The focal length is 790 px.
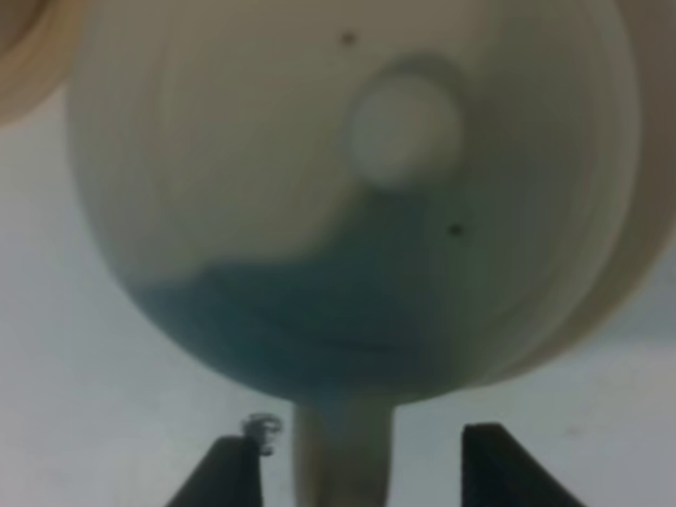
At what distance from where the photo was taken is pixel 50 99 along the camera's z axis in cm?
16.5

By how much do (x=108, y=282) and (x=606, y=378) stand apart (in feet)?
0.37

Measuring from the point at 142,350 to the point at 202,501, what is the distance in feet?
0.28

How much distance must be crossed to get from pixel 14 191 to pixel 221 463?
0.09 meters

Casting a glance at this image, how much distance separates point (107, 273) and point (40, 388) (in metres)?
0.03

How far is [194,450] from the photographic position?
0.588ft

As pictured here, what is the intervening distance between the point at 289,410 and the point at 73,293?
0.05m

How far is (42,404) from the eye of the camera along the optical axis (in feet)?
0.58

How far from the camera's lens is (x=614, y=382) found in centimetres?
17.8

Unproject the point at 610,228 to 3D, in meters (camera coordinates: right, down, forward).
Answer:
(0.054, -0.005, 0.159)

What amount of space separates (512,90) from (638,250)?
0.05 meters

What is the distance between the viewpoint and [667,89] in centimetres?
16.5

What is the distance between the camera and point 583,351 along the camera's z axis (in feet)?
0.58

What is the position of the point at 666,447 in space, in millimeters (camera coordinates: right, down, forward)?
(74, 44, 180)

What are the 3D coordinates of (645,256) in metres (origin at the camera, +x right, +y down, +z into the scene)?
(0.065, 0.001, 0.170)

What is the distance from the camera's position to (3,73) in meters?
0.16

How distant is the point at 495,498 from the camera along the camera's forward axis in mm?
101

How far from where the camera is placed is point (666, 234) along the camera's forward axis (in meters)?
0.17
